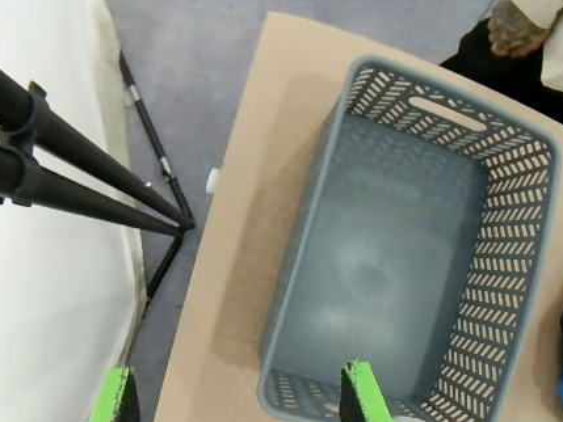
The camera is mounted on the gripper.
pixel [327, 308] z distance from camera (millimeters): 483
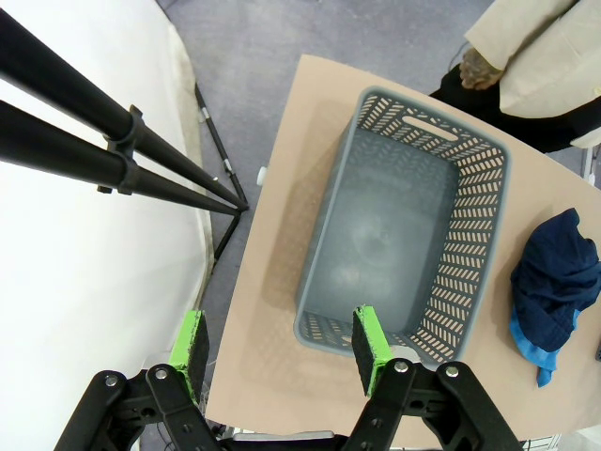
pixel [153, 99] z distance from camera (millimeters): 981
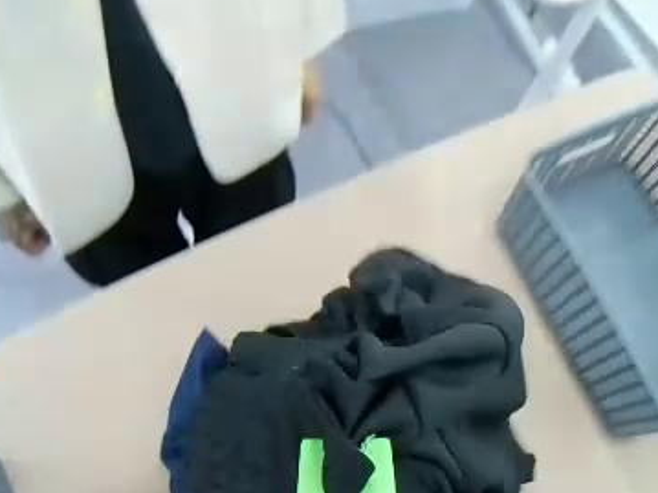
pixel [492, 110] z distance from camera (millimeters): 1869
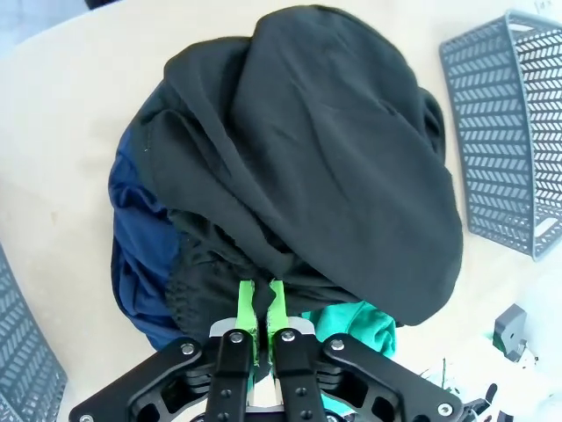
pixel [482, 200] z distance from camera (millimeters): 365
